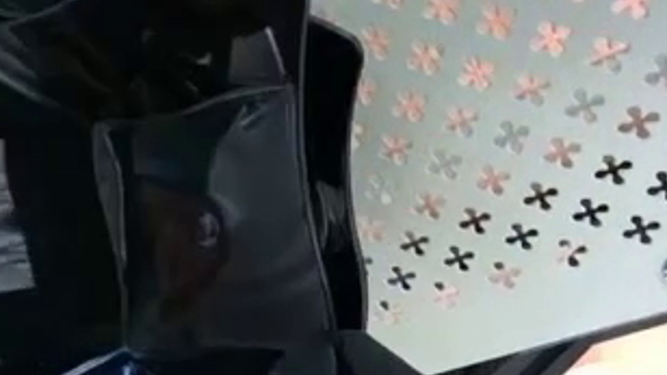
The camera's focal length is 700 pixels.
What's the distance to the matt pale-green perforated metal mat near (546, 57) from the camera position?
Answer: approximately 0.149 m
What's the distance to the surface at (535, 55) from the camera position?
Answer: approximately 0.150 m
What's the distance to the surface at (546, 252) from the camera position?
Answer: approximately 0.169 m
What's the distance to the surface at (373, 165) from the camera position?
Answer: approximately 0.170 m
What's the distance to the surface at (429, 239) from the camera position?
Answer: approximately 0.176 m
